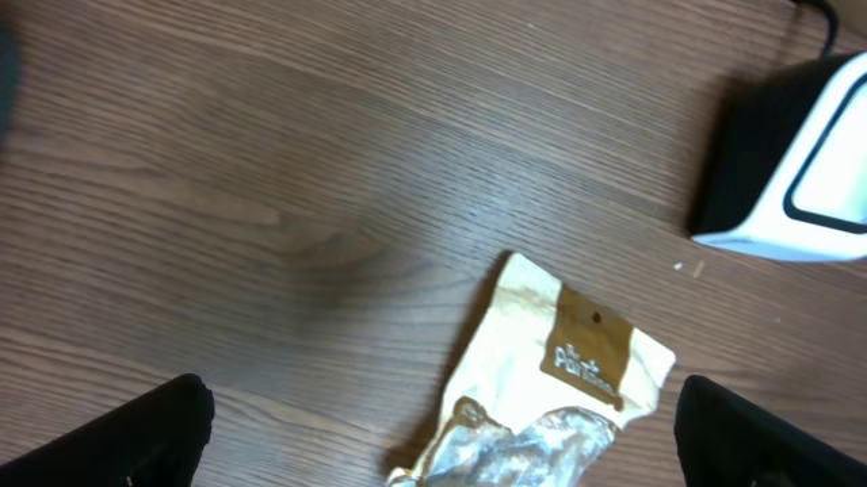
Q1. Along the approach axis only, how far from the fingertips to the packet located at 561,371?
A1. About 14.8 centimeters, forward only.

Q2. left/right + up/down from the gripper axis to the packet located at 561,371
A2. To line the gripper up with the packet located at 561,371 in its own frame, it should move 8.1 centimeters right and 12.6 centimeters down.

